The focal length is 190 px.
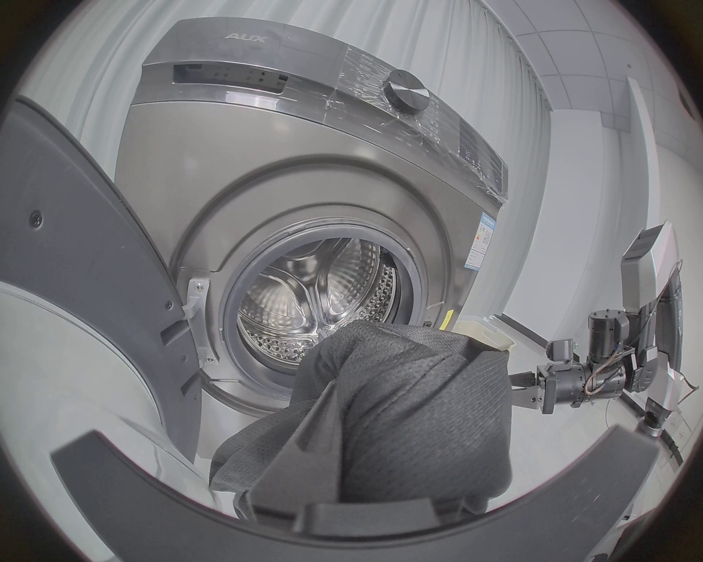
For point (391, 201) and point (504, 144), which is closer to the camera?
point (391, 201)

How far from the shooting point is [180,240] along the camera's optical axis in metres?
0.153

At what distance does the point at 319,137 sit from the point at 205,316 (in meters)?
0.243

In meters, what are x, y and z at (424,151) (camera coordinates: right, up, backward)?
(0.096, 0.168, -0.208)

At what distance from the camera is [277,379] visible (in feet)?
0.985

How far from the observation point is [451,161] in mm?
226

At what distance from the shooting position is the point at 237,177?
0.506 ft

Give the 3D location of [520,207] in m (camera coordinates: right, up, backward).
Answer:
(1.579, 0.677, -1.331)

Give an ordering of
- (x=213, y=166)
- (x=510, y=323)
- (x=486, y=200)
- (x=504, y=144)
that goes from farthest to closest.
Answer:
(x=510, y=323) > (x=504, y=144) > (x=486, y=200) > (x=213, y=166)

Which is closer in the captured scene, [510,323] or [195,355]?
[195,355]

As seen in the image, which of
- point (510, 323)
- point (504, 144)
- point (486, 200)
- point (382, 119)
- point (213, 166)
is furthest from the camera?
point (510, 323)

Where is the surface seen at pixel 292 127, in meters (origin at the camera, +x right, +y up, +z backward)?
(-0.058, 0.150, -0.150)

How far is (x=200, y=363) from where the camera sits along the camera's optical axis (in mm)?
195

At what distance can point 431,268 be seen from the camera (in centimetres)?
31.2

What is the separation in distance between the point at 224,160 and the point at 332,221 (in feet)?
0.429

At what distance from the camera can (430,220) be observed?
0.264 metres

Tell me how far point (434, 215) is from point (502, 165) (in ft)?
0.759

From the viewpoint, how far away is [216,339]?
0.211m

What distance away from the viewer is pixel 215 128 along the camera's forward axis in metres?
0.123

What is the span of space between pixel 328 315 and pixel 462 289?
1.345ft

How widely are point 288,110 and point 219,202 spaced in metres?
0.114

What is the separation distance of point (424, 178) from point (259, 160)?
201 mm

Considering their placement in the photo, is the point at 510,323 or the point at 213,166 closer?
the point at 213,166
